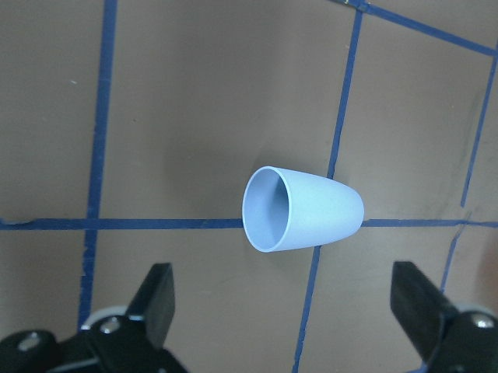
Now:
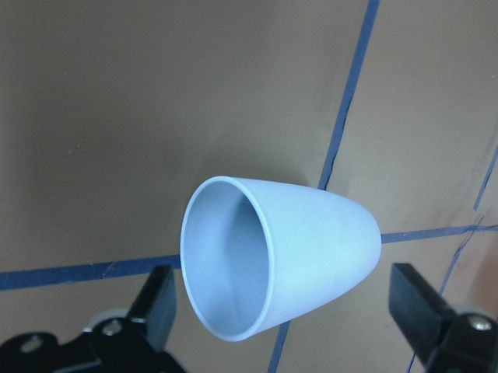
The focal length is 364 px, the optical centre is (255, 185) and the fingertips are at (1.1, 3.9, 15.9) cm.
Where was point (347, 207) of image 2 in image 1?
[343, 190]
